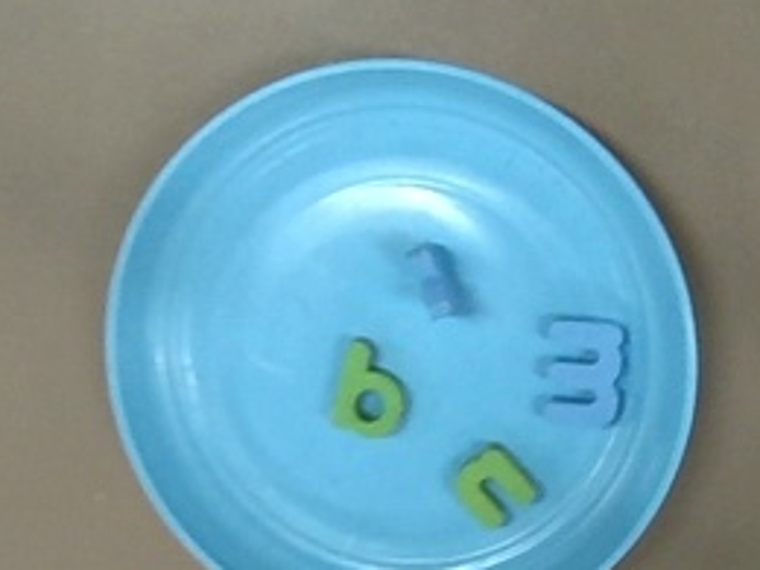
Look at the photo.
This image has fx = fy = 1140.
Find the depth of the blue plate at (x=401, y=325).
39.5 centimetres
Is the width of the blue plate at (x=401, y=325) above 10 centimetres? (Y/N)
Y
